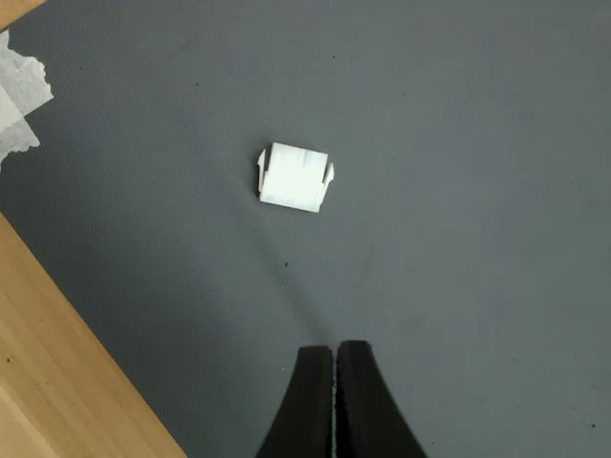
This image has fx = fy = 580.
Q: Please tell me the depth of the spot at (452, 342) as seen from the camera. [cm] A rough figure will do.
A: I'd estimate 26 cm.
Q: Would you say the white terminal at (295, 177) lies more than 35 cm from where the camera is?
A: no
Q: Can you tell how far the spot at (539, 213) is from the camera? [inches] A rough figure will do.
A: Around 10 in.
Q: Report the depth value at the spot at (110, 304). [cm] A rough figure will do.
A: Approximately 24 cm.
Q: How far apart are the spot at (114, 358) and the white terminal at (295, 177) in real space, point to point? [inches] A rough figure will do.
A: I get 4 in.
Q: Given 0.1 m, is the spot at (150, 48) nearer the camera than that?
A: no
